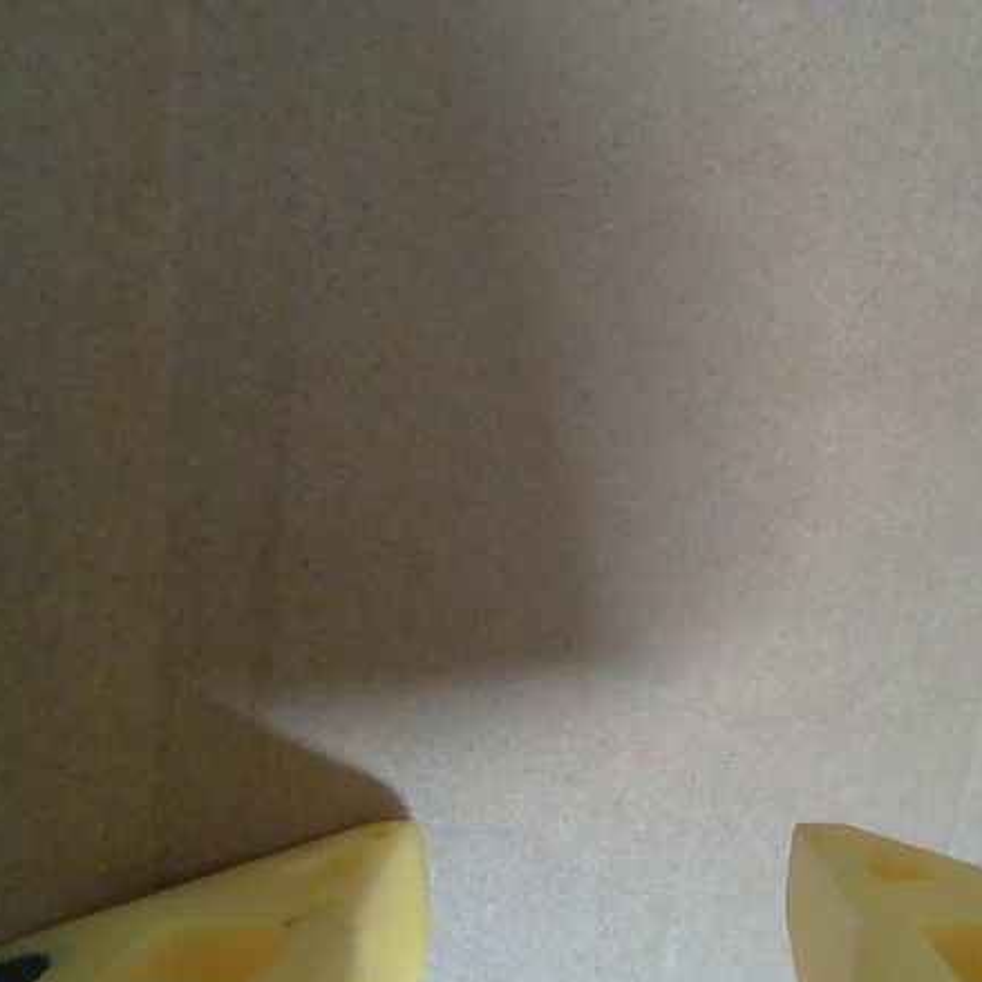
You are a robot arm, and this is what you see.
Compute the lateral displacement of the cardboard at [274, 564] from the center of the fingertips. It comes to 28 mm left.
Looking at this wrist-camera photo, should the end effector go up or down to be pointed right at the cardboard at [274, 564]? Needs to go up.
what depth is the cardboard at [274, 564] at 74 mm, roughly.
